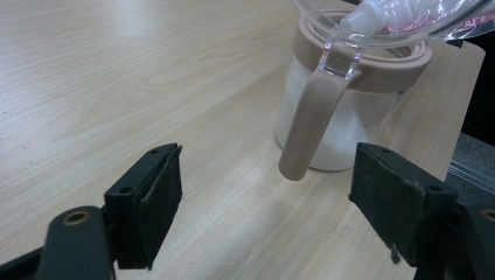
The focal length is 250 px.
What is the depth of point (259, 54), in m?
0.31
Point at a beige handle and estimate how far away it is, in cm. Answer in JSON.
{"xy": [325, 86], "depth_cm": 12.1}
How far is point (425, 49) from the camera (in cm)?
14.3
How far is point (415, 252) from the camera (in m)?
0.07
